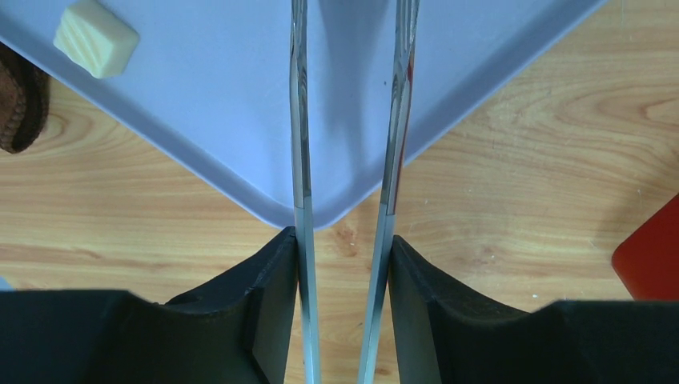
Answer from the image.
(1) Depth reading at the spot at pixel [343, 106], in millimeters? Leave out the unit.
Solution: 175
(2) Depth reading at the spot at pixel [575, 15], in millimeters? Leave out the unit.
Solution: 133
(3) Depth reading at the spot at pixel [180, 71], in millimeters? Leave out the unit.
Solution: 174
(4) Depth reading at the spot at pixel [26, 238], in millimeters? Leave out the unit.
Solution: 274
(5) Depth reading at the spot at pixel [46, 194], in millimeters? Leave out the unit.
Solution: 242
